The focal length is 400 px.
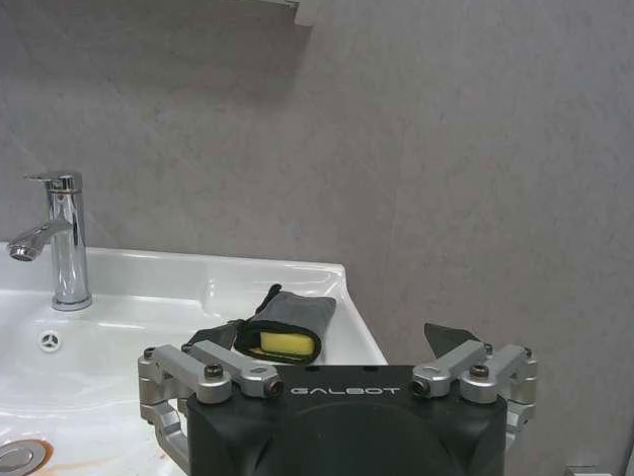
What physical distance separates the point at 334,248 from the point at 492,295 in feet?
1.04

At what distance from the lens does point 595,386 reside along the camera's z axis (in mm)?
815

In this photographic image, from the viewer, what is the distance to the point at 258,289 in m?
0.63

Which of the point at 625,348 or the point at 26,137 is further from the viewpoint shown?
the point at 625,348

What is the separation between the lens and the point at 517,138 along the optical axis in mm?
682

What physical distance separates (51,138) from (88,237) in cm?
15.7

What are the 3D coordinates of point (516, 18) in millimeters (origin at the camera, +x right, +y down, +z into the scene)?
(322, -355, 637)

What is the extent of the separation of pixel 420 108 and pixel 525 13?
8.87 inches

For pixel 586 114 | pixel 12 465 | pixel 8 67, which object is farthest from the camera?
pixel 586 114

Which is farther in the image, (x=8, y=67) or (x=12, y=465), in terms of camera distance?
(x=8, y=67)

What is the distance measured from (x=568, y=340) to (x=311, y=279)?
547mm

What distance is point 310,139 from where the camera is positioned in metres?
0.63

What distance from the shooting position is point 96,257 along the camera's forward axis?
60.0 centimetres

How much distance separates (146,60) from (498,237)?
25.66 inches

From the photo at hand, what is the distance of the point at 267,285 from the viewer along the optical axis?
0.63 m

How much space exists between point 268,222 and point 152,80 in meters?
0.28

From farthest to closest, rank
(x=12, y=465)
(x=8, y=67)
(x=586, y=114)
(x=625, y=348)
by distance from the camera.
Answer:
1. (x=625, y=348)
2. (x=586, y=114)
3. (x=8, y=67)
4. (x=12, y=465)

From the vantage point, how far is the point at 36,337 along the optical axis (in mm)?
512

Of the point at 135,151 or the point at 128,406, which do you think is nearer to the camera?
the point at 128,406

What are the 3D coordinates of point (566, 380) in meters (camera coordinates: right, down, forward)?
(0.510, 0.291, 0.802)

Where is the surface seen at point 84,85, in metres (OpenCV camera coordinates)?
(-0.340, -0.223, 0.569)

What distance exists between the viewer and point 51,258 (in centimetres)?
58.9

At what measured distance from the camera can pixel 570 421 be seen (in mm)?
824
